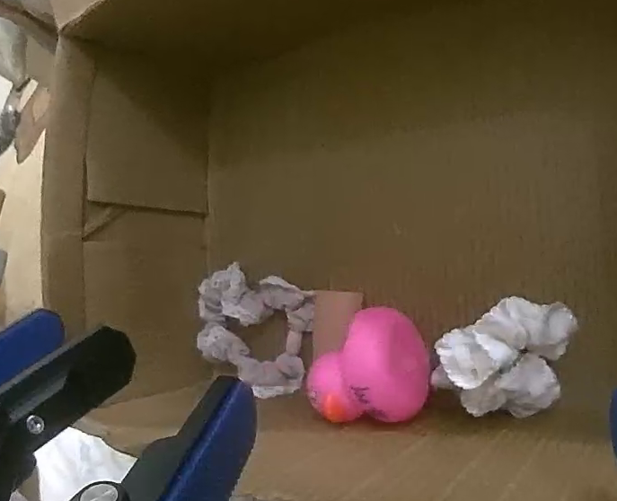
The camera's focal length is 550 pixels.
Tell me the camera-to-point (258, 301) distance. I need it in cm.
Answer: 27.1cm
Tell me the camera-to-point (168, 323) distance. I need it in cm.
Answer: 28.7cm
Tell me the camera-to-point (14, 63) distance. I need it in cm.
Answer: 80.3cm
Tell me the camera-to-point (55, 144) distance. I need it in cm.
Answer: 23.9cm
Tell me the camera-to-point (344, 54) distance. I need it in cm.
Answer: 25.8cm
